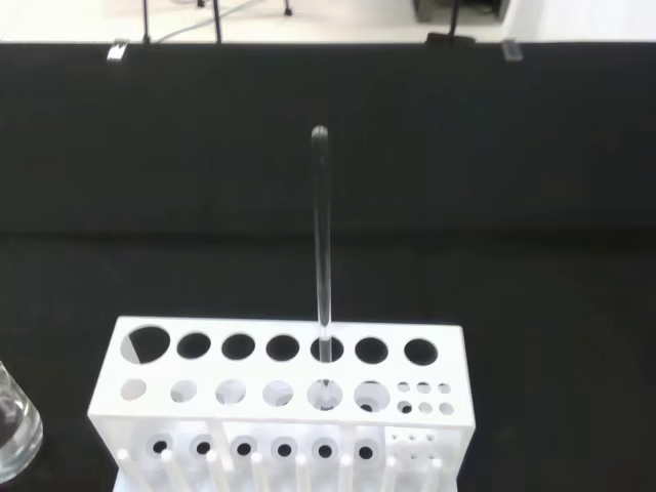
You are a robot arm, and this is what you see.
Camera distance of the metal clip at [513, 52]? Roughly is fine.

Approximately 80 cm.

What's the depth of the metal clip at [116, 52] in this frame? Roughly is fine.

Maybe 80 cm.

